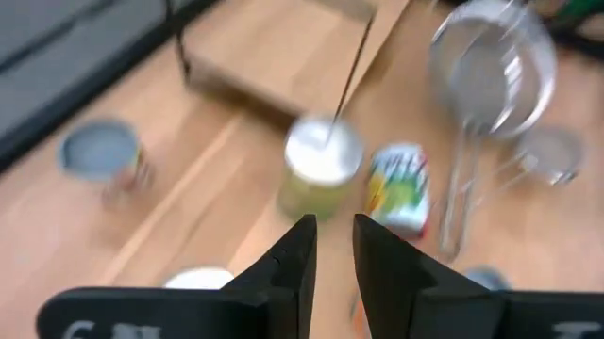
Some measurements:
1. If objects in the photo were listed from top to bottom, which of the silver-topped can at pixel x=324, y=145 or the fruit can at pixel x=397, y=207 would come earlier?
The silver-topped can
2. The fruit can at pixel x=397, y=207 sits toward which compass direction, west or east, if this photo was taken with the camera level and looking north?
East
